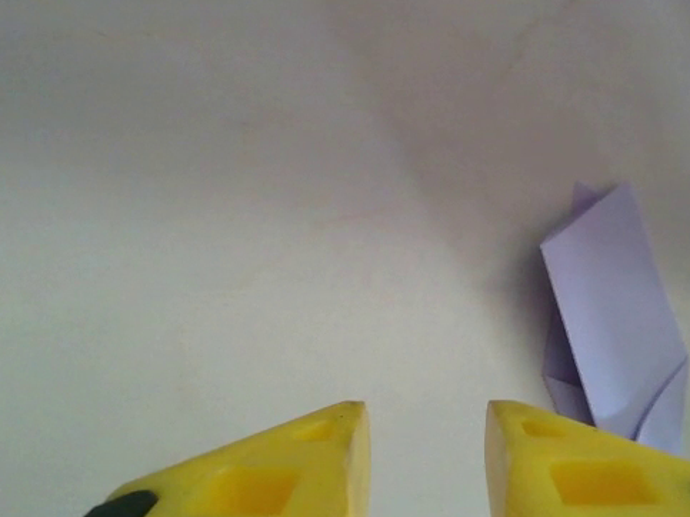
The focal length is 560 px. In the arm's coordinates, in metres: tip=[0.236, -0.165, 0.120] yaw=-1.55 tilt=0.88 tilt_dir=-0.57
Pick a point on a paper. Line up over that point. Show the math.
Paper: pixel (615, 353)
Where the gripper would land: (244, 399)
Error right in the picture ≈ 0.178 m
Error up in the picture ≈ 0.014 m
Picture right, in the arm's axes = (cos(yaw), sin(yaw)) = (cos(-1.55), sin(-1.55)) = (0.021, -1.000)
Picture up, in the arm's axes = (-sin(yaw), cos(yaw)) = (1.000, 0.021)
Move = error right × picture right + error up × picture up = 0.178 × (0.021, -1.000) + 0.014 × (1.000, 0.021) = (0.018, -0.178) m
Goal = tip + move = (0.236, -0.165) + (0.018, -0.178) = (0.254, -0.343) m
Distance to move = √(0.018² + (-0.178)²) = 0.179 m
Lined up before the move (within 0.02 m)? 0.179 ≥ 0.02, so no
